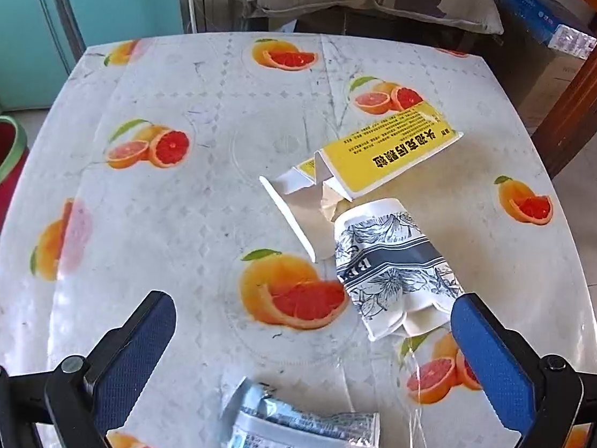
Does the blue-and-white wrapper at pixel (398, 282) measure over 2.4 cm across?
yes
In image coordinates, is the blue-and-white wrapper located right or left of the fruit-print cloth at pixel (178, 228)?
right
